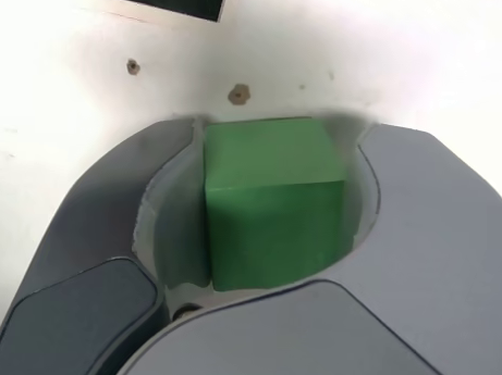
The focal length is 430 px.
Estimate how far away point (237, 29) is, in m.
0.14
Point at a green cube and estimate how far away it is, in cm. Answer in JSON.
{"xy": [273, 172], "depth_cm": 11.8}
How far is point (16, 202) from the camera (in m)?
0.17
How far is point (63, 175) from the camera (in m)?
0.17
